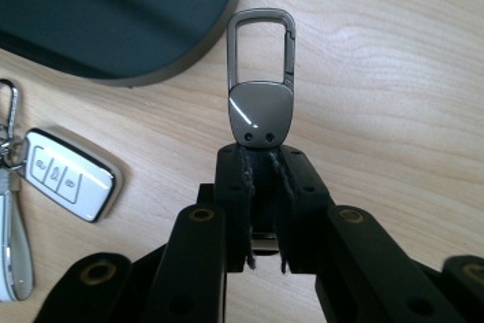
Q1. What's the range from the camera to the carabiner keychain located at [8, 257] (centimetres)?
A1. The depth is 19.0 centimetres.

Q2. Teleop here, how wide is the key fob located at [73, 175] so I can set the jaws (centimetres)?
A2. I'd say 3.8 centimetres.

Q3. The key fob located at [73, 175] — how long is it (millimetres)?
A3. It's about 62 millimetres long.

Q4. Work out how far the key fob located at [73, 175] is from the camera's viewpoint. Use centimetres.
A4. It's roughly 18.5 centimetres from the lens.

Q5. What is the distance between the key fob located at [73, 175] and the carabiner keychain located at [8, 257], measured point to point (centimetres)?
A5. About 6.9 centimetres apart.

